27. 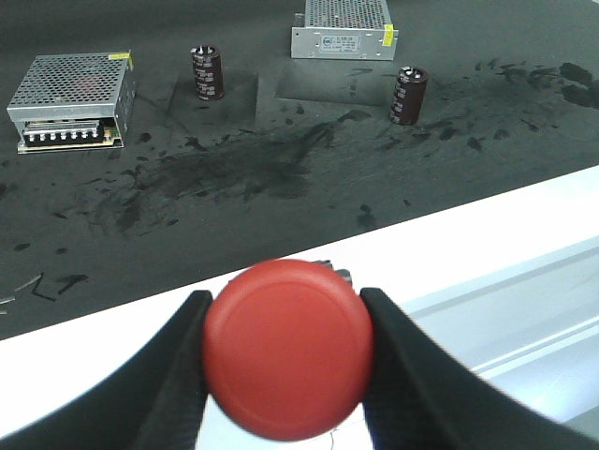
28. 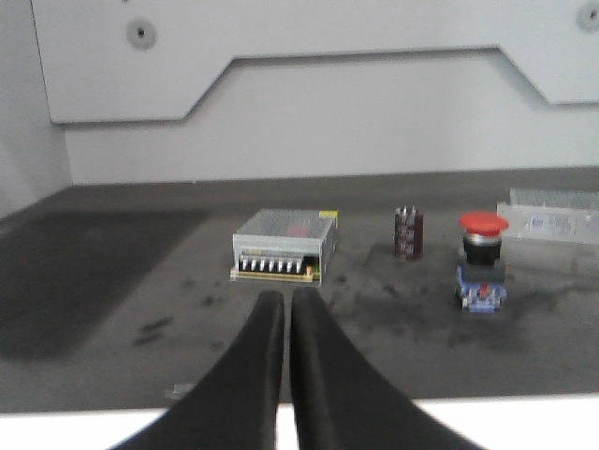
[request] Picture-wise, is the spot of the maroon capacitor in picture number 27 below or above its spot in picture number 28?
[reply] Above
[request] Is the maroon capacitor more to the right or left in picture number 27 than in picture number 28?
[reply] Left
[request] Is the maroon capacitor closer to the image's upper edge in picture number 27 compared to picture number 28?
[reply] Yes
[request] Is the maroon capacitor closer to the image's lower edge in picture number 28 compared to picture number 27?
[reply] Yes
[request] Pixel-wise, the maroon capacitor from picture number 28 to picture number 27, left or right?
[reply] Left
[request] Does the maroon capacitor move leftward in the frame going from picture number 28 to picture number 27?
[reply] Yes
